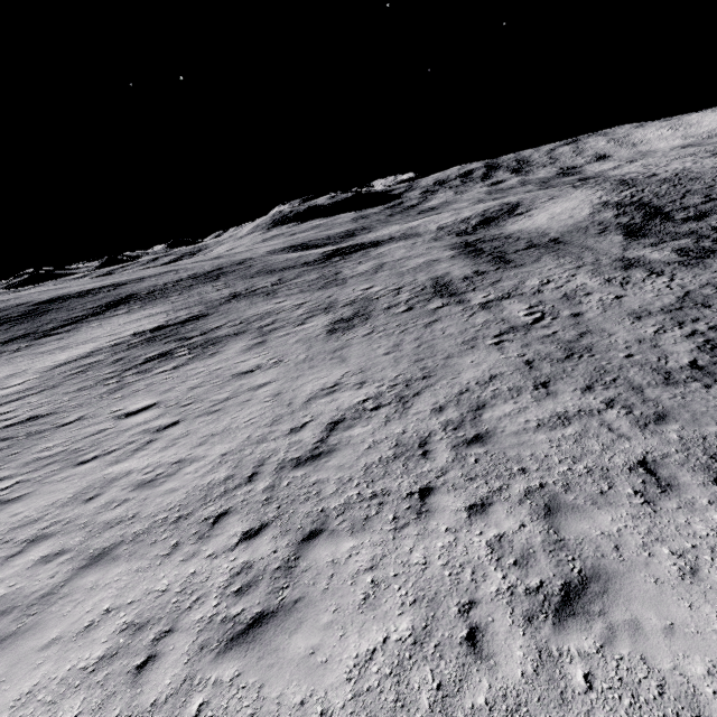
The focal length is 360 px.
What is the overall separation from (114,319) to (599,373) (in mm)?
42875

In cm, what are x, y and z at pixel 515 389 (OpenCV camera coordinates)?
(467, 91, 1062)

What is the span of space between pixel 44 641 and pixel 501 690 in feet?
20.3

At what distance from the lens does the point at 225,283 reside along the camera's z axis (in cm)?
4516

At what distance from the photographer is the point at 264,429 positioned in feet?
35.9

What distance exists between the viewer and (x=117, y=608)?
548 centimetres

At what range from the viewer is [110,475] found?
9.86m

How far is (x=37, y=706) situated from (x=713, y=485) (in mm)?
10107

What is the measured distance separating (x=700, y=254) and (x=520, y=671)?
28073 millimetres

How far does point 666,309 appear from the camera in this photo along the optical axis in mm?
14922

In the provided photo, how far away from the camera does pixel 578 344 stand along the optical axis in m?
13.1

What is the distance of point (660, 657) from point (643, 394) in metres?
7.23

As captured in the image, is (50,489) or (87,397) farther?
(87,397)

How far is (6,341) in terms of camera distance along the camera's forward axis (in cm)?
3716

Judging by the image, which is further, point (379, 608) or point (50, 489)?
point (50, 489)

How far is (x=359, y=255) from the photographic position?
1891 inches

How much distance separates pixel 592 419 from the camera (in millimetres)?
8477

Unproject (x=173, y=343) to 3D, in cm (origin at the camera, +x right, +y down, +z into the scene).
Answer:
(-1312, -107, 2538)

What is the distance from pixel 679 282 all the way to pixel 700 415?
1364 cm

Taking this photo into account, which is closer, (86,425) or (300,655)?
(300,655)

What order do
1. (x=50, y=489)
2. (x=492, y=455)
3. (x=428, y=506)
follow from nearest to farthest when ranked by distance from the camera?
1. (x=428, y=506)
2. (x=492, y=455)
3. (x=50, y=489)

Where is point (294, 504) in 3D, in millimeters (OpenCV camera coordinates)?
(-1299, 2947, 7227)

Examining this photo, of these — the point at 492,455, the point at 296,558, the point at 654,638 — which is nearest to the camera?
the point at 654,638
